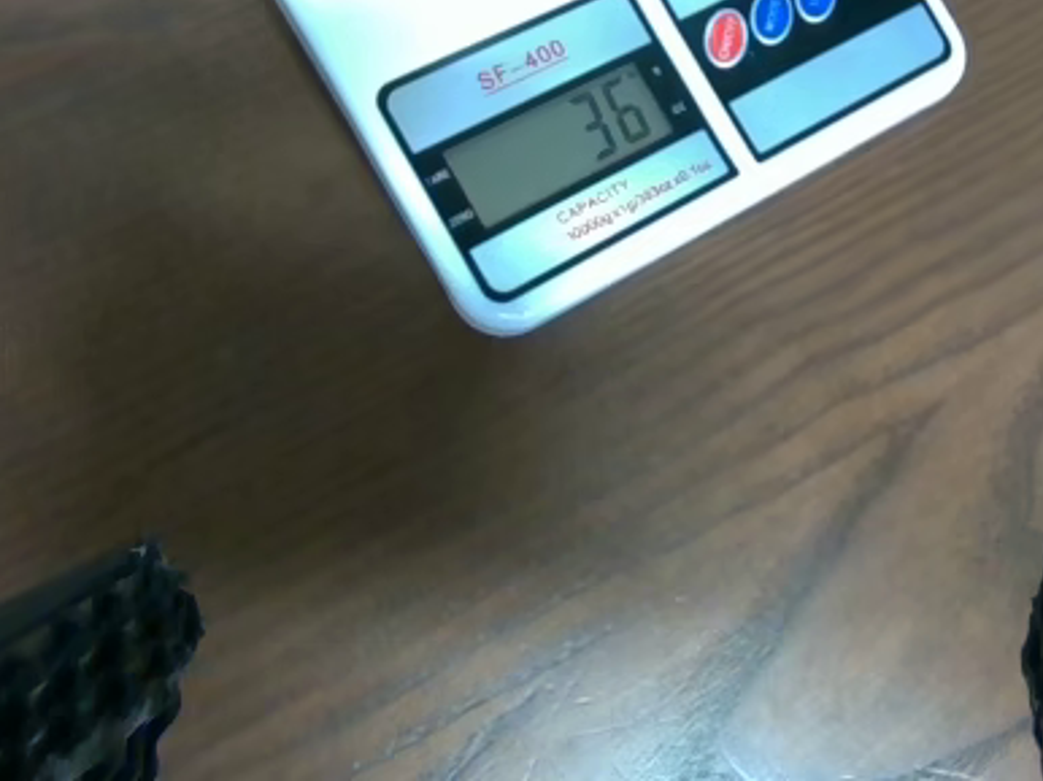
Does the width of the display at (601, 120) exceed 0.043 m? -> No
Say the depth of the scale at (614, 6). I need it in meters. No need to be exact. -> 0.21 m
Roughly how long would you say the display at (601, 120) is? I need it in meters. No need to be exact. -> 0.05 m
